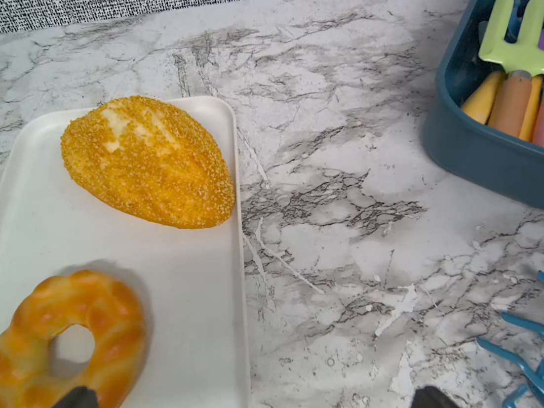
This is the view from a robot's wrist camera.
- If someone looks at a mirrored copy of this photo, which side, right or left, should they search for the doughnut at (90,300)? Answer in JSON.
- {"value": "right"}
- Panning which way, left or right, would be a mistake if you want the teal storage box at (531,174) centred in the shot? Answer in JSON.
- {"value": "left"}
